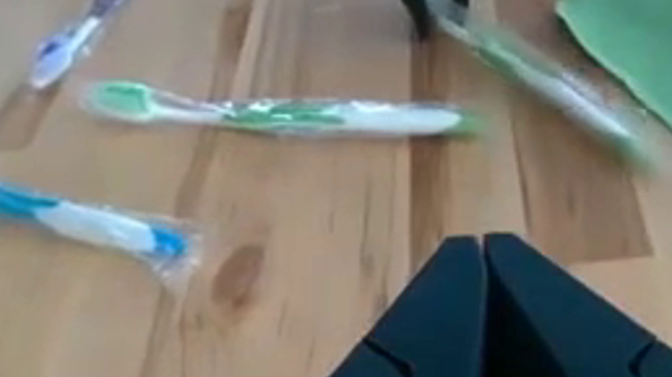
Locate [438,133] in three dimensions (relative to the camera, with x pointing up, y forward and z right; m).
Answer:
(0.024, 0.359, 0.045)

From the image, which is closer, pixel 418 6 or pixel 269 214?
pixel 269 214

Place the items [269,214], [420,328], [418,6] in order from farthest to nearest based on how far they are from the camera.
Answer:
[418,6] > [269,214] > [420,328]

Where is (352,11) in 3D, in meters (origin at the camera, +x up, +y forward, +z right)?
(0.094, 0.441, 0.010)

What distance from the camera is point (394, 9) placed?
17.15 inches

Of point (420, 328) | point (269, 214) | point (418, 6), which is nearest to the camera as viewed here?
point (420, 328)

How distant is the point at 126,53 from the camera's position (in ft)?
1.48

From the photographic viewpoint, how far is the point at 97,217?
1.157 feet

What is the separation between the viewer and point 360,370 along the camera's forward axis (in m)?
0.07

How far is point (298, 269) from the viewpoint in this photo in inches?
12.62

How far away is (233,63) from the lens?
16.84 inches

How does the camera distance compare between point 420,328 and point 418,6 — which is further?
point 418,6

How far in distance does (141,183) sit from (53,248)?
4.5 centimetres

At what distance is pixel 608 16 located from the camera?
38.6 cm

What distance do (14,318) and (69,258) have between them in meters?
0.03

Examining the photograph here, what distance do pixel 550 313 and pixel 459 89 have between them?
1.005 feet

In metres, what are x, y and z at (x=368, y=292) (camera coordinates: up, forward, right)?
(-0.037, 0.306, 0.012)

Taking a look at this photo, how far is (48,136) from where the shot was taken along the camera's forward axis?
41.1cm

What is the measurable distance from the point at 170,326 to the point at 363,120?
4.75 inches

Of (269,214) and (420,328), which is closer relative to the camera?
(420,328)

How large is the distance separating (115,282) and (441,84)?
0.16 m

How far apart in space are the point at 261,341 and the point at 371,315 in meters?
0.04

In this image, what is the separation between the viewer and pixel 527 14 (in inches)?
16.11
